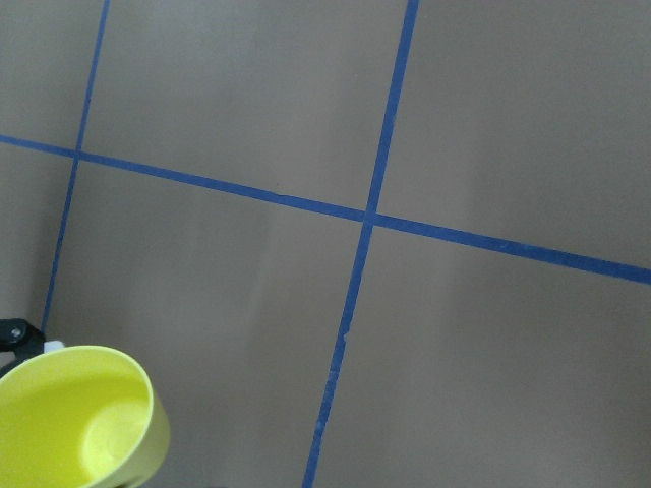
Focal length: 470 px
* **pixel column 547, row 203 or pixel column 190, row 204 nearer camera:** Pixel column 547, row 203.
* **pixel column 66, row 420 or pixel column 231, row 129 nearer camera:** Pixel column 66, row 420.
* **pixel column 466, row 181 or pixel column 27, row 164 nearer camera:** Pixel column 466, row 181.
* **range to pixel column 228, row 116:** 47.4cm.
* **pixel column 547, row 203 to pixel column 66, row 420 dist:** 35.5cm.
